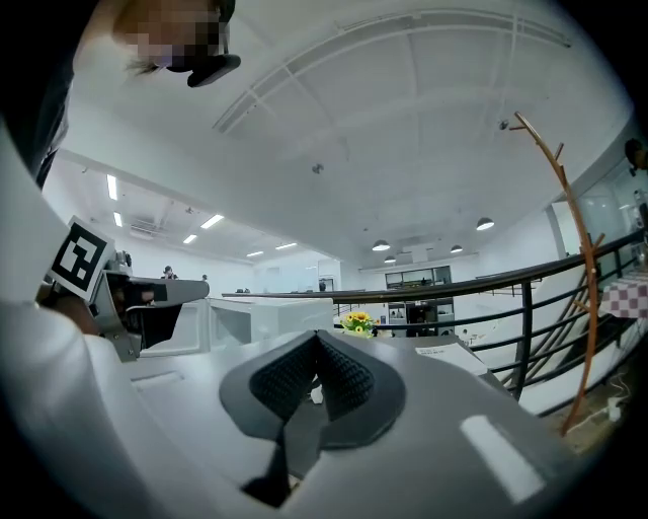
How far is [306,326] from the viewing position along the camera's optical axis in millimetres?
389

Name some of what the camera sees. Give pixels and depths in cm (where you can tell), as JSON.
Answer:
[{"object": "black railing", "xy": [527, 335]}, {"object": "microwave", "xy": [239, 321], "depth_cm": 64.2}]

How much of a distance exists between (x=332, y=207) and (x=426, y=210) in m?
2.884

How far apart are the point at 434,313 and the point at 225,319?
27.097 ft

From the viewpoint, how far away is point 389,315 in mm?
6817

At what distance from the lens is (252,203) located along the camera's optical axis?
2.359m

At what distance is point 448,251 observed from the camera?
17.945 ft

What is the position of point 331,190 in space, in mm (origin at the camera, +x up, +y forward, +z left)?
(1577, 3521, -284)

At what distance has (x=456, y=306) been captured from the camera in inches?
212.12

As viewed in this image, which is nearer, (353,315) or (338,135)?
(353,315)

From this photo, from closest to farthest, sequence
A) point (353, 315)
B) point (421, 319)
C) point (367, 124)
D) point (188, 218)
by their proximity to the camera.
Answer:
point (353, 315), point (367, 124), point (188, 218), point (421, 319)

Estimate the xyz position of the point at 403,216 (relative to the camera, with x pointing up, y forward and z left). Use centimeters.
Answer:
(121.8, 436.1, -261.7)

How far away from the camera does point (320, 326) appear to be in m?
0.459

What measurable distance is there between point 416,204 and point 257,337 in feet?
15.863

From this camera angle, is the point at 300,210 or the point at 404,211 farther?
the point at 404,211

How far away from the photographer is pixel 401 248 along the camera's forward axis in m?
6.380

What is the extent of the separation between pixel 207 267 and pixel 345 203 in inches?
213.62

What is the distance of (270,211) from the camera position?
2693 mm
